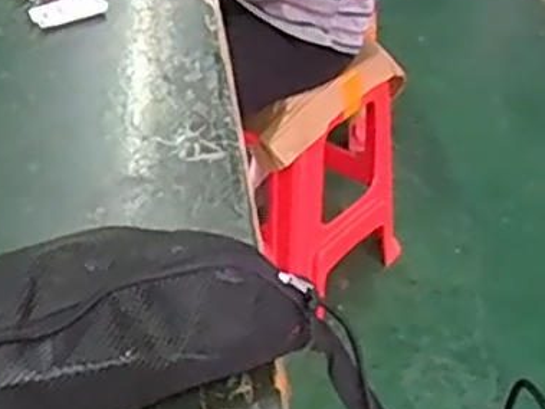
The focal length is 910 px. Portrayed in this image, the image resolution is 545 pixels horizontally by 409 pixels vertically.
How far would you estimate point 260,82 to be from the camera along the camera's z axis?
1.50 metres

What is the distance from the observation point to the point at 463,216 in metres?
2.00

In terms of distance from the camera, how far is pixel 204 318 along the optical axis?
616mm

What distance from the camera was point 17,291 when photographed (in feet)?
2.02

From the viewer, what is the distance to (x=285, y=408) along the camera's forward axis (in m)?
0.62

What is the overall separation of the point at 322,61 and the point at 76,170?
0.71 metres

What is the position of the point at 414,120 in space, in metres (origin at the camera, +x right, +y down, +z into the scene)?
(0.339, -0.201, 2.168)

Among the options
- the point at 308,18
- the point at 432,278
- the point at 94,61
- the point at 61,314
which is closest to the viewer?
the point at 61,314

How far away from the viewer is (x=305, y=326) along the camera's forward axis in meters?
0.64

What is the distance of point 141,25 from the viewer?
1101 mm

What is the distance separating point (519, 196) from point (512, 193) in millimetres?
18

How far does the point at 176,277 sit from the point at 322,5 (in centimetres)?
90.6

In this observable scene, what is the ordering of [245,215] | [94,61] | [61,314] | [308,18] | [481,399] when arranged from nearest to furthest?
[61,314] < [245,215] < [94,61] < [308,18] < [481,399]

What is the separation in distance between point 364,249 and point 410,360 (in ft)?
0.97

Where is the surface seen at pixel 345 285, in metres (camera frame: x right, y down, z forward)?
(0.144, 0.159, 1.793)

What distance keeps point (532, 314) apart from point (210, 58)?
952mm

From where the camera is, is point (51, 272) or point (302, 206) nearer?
point (51, 272)

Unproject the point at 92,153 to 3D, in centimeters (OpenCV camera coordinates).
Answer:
(-17.4, -4.9, 86.9)

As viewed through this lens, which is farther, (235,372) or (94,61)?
(94,61)

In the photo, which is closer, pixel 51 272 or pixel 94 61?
pixel 51 272

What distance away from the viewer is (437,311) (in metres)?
1.72

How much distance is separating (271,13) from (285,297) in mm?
876

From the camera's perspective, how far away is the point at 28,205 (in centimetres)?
78.2
